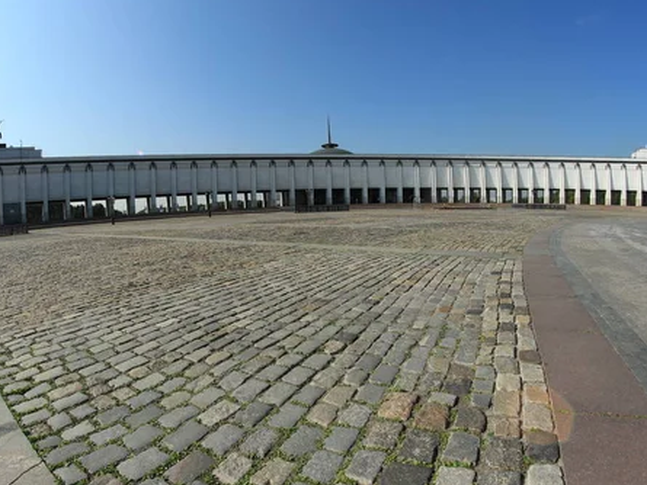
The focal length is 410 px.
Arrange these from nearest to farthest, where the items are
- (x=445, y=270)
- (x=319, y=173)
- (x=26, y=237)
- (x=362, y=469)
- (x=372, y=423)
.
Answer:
(x=362, y=469)
(x=372, y=423)
(x=445, y=270)
(x=26, y=237)
(x=319, y=173)

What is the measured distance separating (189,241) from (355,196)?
61638mm

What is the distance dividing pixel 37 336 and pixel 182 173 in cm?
6604

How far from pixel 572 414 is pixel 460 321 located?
2.21m

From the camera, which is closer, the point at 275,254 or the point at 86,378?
the point at 86,378

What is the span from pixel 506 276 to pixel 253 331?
514 centimetres

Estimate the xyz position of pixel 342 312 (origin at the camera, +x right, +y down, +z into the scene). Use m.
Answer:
(0.23, 0.93, 5.44)

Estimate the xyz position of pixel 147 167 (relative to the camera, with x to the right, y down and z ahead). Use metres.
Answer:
(-28.67, -12.17, 64.41)

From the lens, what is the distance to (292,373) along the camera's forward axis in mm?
3544

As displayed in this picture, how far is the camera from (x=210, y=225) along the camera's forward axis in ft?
96.0

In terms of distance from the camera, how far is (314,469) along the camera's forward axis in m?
2.28

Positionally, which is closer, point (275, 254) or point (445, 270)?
point (445, 270)

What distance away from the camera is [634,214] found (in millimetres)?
43100

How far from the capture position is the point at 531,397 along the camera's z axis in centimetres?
307

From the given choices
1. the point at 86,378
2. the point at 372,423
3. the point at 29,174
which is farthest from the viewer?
the point at 29,174

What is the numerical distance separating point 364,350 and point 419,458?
1703 mm

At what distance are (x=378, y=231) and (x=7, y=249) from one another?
1775cm

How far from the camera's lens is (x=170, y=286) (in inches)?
293

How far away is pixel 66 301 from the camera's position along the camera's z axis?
655 centimetres

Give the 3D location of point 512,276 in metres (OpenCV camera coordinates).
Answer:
(3.37, 0.62, 7.77)

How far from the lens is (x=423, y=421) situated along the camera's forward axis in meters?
2.78

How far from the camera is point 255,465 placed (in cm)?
232

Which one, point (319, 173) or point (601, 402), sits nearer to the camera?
point (601, 402)
